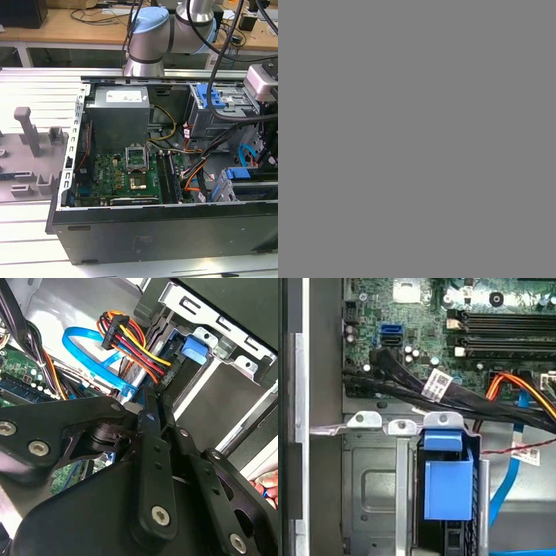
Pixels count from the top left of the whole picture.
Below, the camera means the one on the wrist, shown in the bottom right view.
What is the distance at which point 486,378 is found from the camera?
0.983 ft

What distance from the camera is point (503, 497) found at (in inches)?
10.12

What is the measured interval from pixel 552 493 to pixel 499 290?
17.5 cm

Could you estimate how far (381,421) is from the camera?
0.549ft

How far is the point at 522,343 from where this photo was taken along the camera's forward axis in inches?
11.55

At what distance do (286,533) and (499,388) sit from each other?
17.5 centimetres

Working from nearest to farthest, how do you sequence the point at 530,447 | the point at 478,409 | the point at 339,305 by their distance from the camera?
the point at 478,409 → the point at 530,447 → the point at 339,305

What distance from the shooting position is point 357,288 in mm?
309

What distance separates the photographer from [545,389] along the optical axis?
27.9 centimetres

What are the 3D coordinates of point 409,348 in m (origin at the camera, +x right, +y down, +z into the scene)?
(-0.005, -0.052, 0.297)

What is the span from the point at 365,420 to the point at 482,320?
16.9 centimetres

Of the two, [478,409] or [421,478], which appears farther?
[478,409]

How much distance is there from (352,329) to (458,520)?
0.611 ft

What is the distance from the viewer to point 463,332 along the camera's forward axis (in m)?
0.30

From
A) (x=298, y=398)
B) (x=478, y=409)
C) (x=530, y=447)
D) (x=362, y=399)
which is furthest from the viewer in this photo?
(x=362, y=399)

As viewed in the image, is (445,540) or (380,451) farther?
(380,451)

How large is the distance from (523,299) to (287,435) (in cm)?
22.4

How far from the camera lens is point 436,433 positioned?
166mm

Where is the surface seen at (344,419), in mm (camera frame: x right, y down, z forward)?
(-59, 2, 320)

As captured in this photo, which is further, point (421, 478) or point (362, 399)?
point (362, 399)

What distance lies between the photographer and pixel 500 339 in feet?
0.98

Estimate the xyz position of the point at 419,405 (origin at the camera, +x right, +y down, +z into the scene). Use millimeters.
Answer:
(2, -7, 254)

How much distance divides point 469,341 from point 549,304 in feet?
0.24
